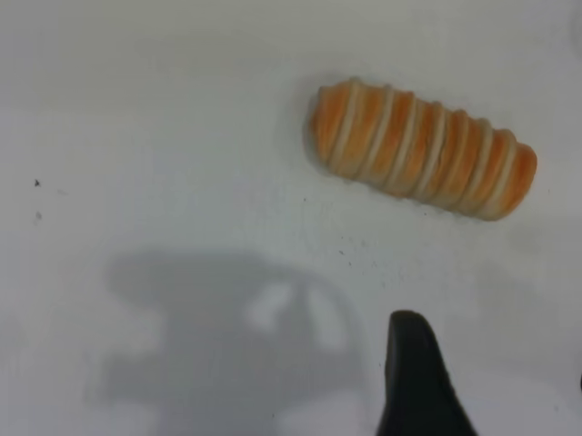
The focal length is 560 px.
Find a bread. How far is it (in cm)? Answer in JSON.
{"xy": [393, 141], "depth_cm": 30.1}
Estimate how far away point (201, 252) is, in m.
0.319
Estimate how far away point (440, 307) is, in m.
0.336
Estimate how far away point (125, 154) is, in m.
0.321
